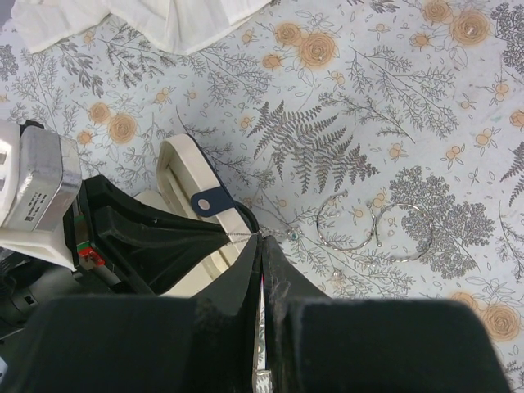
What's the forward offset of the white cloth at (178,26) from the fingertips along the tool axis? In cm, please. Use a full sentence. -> Counting only the direction the gripper points, the white cloth at (178,26) is ahead of the jaw tips by 34.0 cm.
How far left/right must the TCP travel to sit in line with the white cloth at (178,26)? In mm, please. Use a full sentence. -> The TCP must translate sideways to align with the white cloth at (178,26), by 108 mm to the left.
